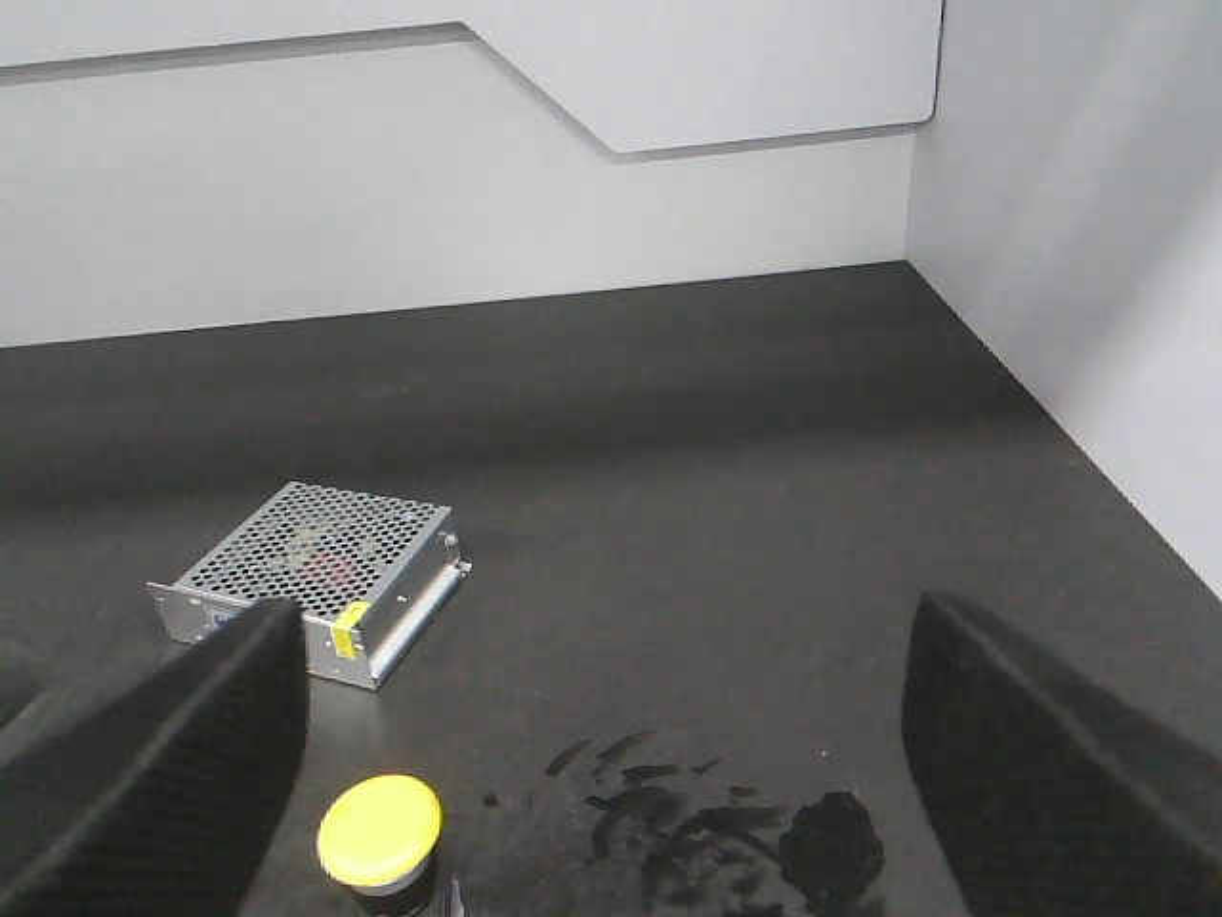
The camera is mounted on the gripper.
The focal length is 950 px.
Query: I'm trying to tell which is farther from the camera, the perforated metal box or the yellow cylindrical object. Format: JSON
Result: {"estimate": "perforated metal box"}
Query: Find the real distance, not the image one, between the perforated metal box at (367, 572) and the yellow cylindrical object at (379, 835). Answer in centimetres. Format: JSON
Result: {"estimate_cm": 19.3}
